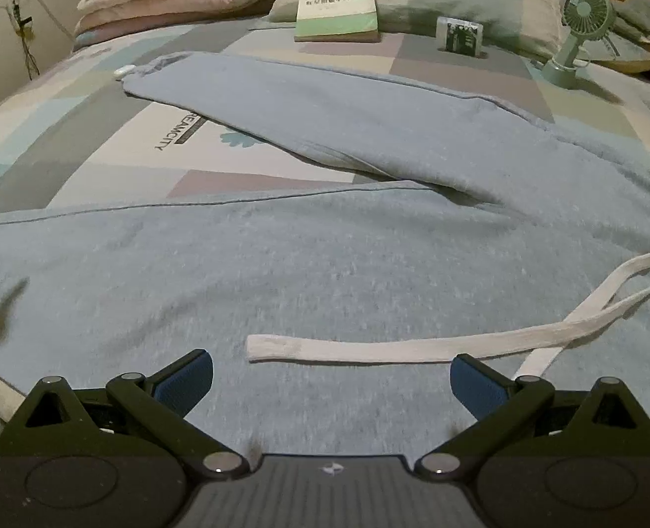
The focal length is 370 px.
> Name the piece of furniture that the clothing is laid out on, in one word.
Bed
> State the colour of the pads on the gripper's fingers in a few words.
Dark blue
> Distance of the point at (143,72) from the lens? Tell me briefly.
56.4 centimetres.
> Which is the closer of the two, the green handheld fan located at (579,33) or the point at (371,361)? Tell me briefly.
The point at (371,361) is in front.
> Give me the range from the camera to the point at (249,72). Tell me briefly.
Roughly 52.4 centimetres from the viewpoint.
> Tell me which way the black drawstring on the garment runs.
The drawstring is whitish, not black.
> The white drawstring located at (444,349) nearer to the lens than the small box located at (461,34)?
Yes
